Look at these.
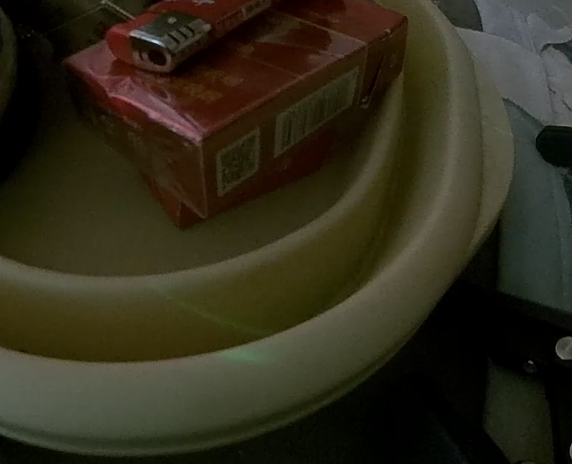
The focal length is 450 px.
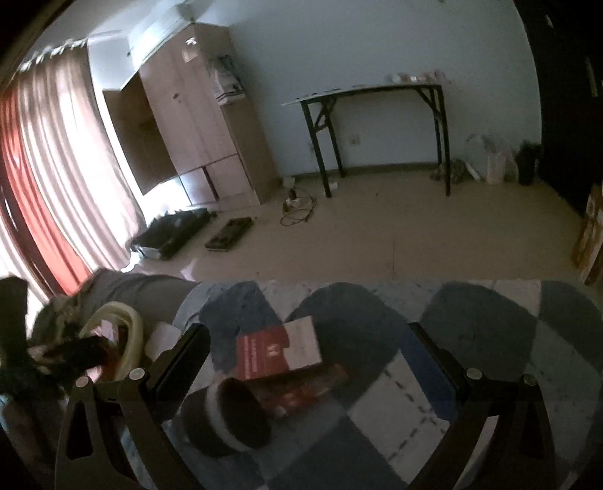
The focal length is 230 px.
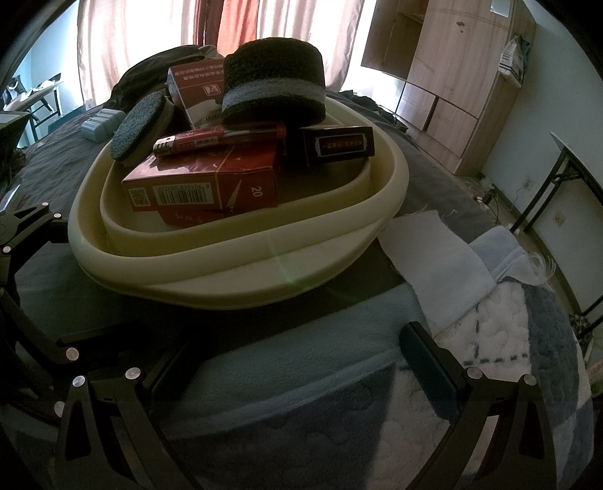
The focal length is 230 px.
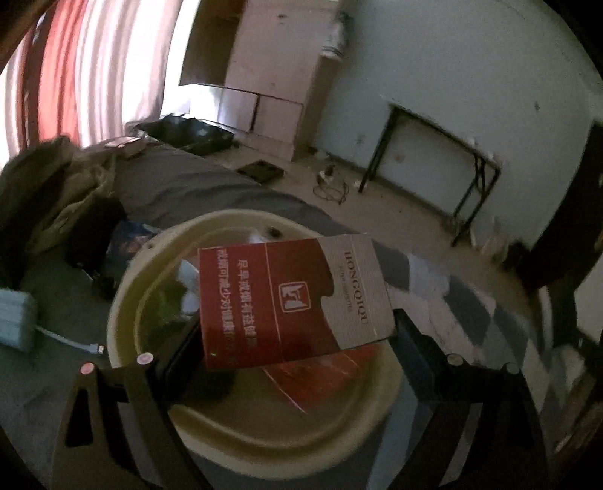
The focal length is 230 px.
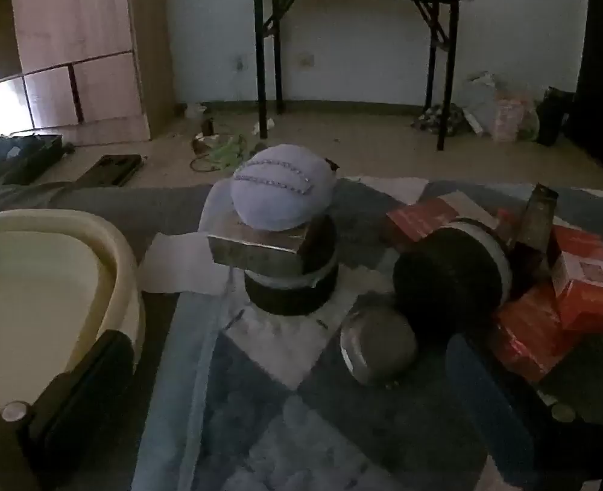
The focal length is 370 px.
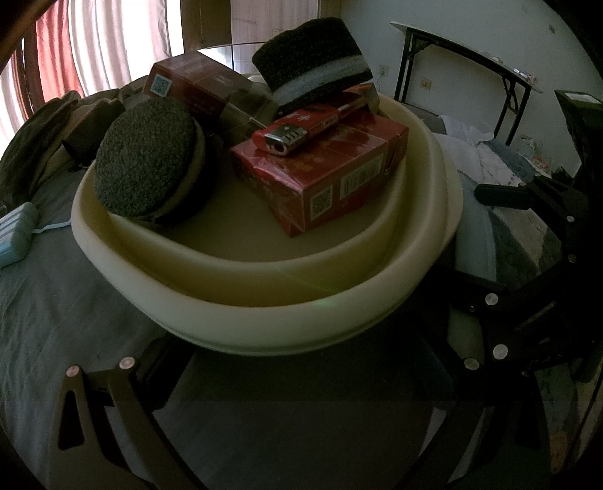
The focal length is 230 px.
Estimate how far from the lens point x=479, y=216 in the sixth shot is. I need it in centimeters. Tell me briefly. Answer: The depth is 13.5 centimetres.
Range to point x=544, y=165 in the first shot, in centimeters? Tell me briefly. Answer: 17.0 centimetres or so.
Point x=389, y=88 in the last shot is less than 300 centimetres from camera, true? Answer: yes
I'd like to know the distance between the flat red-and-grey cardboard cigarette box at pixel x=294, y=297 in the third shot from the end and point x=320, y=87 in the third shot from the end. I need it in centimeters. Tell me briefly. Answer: Looks like 181.4 centimetres.
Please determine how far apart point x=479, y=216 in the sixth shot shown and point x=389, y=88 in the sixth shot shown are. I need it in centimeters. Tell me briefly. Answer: ~193.4 centimetres
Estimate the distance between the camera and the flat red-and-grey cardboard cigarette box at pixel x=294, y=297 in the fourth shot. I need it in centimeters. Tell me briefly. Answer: 9.3 centimetres from the camera.
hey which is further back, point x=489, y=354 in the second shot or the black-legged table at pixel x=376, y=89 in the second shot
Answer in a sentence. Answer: It's the black-legged table at pixel x=376, y=89 in the second shot.
